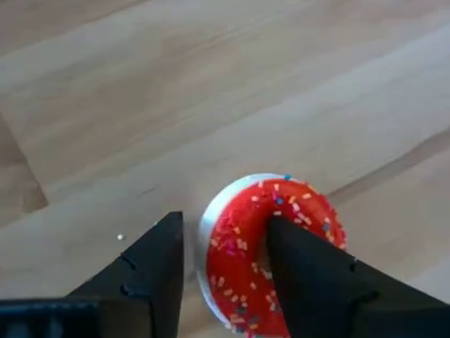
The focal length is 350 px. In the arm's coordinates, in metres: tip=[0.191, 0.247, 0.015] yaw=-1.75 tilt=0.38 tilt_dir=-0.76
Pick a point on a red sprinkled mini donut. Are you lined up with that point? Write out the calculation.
Red sprinkled mini donut: pixel (296, 211)
Where the gripper would land: (231, 228)
Error right in the image ≈ 0.012 m
Error up in the image ≈ 0.008 m
Image right, in the arm's axes = (cos(yaw), sin(yaw)) = (cos(-1.75), sin(-1.75)) = (-0.178, -0.984)
Image up, in the arm's axes = (-sin(yaw), cos(yaw)) = (0.984, -0.178)
Move = error right × image right + error up × image up = 0.012 × (-0.178, -0.984) + 0.008 × (0.984, -0.178) = (0.006, -0.013) m
Target = tip + move = (0.191, 0.247) + (0.006, -0.013) = (0.197, 0.234) m
Distance to move = √(0.006² + (-0.013)²) = 0.014 m
Lined up (within 0.02 m)? 0.014 < 0.02, so yes
